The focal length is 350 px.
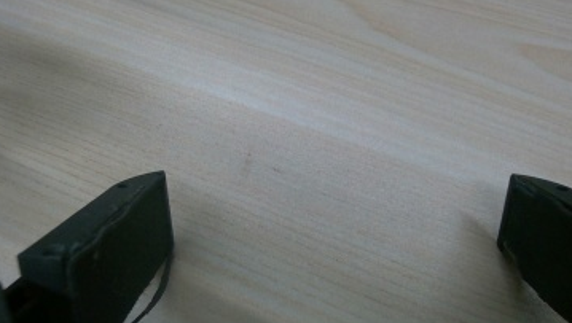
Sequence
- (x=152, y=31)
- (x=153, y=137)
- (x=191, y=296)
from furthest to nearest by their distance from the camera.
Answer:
(x=152, y=31)
(x=153, y=137)
(x=191, y=296)

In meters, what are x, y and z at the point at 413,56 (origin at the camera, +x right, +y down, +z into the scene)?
(0.049, -0.040, 0.129)

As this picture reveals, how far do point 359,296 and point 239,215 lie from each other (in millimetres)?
41

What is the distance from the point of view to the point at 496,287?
0.091 m

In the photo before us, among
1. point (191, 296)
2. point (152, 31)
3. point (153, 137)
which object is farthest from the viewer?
point (152, 31)

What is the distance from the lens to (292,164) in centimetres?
11.0

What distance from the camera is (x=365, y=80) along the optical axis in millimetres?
125

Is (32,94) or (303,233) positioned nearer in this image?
(303,233)

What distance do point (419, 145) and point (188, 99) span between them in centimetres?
8.1

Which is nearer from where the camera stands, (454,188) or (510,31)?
(454,188)

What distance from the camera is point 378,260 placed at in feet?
0.313

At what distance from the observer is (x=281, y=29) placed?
138mm

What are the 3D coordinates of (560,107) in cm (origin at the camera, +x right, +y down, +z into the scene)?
(9.7, -1.9, 11.6)

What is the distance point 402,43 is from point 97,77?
0.377 ft

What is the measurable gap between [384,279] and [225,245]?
4.5 centimetres

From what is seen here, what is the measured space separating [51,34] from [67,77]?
25 millimetres

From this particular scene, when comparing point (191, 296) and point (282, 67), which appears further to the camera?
point (282, 67)

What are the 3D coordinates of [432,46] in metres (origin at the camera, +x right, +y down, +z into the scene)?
(0.057, -0.044, 0.131)

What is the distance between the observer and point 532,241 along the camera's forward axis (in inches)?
2.86

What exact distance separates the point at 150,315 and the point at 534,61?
15.5cm

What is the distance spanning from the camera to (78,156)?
0.115m

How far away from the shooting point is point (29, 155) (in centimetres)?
11.6

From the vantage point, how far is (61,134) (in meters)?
0.119
